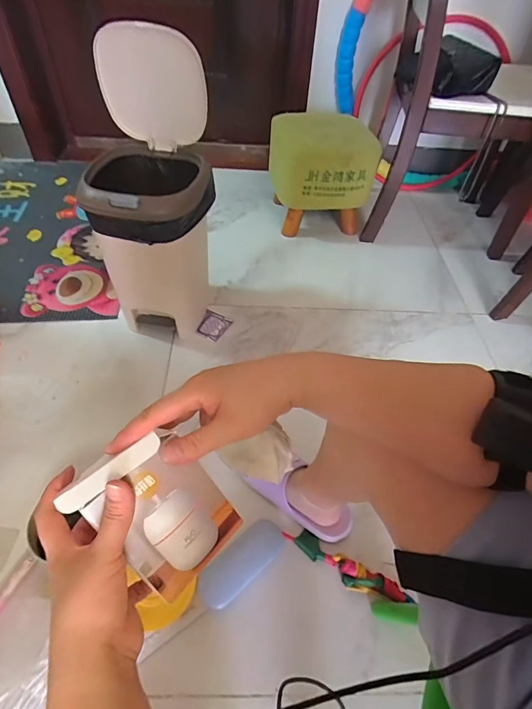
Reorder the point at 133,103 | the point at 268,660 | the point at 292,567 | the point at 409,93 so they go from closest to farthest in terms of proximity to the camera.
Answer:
the point at 268,660
the point at 292,567
the point at 133,103
the point at 409,93

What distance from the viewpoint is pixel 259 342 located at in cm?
99.8

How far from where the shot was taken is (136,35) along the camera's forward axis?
0.694m

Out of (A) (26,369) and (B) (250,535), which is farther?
(A) (26,369)

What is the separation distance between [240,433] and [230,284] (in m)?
0.893

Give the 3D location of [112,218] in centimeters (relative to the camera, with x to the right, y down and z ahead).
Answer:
(-28.1, -24.9, 72.3)

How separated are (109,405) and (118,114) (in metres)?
0.610

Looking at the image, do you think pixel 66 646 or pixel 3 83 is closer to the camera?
pixel 66 646

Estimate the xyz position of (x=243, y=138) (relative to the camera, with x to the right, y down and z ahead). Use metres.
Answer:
(-0.092, -0.892, 1.633)

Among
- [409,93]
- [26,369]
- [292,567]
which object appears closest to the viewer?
[292,567]

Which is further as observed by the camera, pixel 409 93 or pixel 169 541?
pixel 409 93

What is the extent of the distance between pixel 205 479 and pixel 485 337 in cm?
98.2

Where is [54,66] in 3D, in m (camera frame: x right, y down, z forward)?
(-0.794, -1.082, 1.488)

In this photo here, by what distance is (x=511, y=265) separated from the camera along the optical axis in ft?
4.053

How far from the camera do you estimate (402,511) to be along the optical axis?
0.351 metres

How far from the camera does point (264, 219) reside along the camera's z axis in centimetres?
136.4

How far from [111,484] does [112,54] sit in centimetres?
80.6

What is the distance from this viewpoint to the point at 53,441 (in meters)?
0.796

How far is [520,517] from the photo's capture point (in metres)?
0.301

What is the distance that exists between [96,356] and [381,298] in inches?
31.87

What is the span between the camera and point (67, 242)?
1.215 m

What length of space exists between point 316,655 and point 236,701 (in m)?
0.127

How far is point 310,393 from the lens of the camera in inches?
11.52
